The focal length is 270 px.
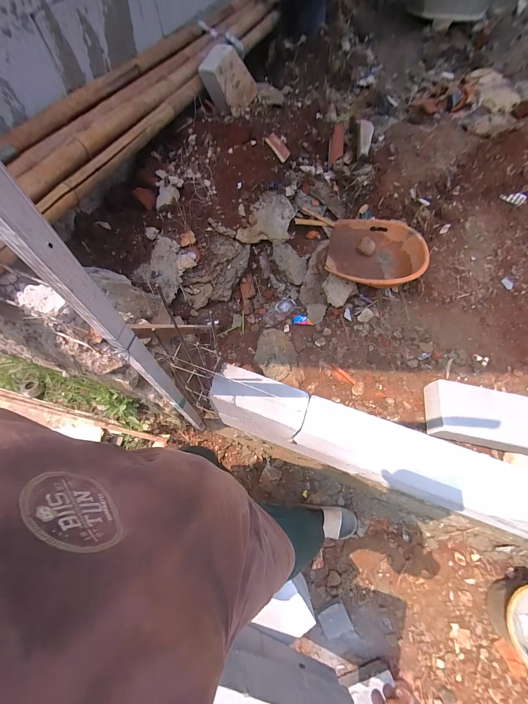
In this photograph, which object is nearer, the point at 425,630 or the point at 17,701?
the point at 17,701

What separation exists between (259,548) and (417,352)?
3.476 ft

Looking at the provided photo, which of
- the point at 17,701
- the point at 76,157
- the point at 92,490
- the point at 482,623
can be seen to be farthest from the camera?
the point at 482,623

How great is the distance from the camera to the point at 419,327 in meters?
1.24

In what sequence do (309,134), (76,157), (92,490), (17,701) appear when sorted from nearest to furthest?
1. (17,701)
2. (92,490)
3. (76,157)
4. (309,134)

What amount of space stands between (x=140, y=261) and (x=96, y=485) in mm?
1046

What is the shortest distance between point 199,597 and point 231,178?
128.6 centimetres

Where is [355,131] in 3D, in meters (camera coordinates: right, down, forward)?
(0.477, -1.148, 1.406)

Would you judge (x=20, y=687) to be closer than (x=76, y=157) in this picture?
Yes

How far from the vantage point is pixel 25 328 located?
2.551 ft

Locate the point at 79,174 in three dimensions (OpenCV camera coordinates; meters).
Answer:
(-0.562, -0.543, 0.826)

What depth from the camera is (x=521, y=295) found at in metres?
1.21

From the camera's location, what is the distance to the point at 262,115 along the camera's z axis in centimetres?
121.7

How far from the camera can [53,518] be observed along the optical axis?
0.595 feet

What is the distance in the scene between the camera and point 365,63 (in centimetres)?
159.7

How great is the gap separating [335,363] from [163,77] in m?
1.34

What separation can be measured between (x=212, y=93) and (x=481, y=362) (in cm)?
164.5

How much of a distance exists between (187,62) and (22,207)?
54.13 inches

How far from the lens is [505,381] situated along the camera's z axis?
114.6 centimetres

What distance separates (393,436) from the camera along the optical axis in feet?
2.16

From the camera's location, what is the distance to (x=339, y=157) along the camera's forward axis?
1431 millimetres

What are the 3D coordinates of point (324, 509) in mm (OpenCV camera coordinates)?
(237, 623, 1067)
